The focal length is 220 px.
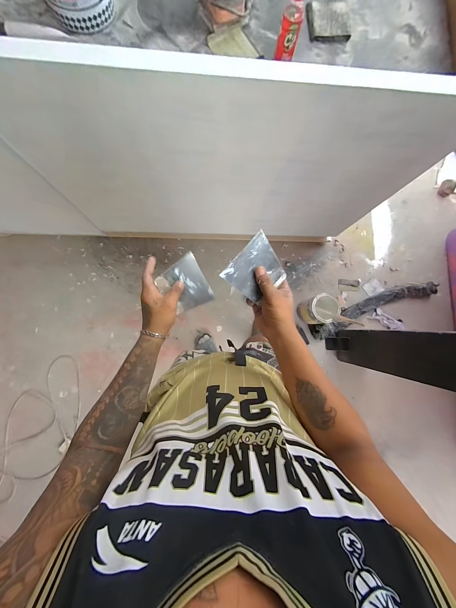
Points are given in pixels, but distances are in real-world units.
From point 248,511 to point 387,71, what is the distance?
110.4 centimetres

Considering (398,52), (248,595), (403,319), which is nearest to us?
(248,595)

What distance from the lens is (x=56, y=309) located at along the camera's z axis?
141.5cm

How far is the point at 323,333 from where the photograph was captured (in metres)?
1.501

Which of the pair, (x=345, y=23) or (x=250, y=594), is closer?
(x=250, y=594)

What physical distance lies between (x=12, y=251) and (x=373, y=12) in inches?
80.45

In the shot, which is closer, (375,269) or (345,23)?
(345,23)

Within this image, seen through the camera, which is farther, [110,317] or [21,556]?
[110,317]

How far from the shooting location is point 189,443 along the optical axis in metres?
0.296

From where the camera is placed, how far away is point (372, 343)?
1.239 metres

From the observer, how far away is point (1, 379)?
4.508ft

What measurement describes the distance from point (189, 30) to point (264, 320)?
858 millimetres

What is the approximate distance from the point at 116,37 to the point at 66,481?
1.017 metres

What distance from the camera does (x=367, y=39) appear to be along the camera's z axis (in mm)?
702

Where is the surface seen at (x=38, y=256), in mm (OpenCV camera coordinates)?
(-1210, -303, 1432)

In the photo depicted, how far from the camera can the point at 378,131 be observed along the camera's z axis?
0.732 meters

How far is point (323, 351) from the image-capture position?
1.540 m

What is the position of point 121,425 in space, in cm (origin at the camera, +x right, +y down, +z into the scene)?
(-18.3, 20.8, 38.5)

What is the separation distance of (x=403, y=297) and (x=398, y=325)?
0.694 ft

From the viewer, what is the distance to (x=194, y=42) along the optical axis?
633 millimetres

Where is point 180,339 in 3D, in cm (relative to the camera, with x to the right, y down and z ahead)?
(-30.7, 23.4, 146.0)

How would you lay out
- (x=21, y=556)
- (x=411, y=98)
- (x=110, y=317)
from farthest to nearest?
(x=110, y=317) → (x=411, y=98) → (x=21, y=556)

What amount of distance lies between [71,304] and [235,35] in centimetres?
149.3
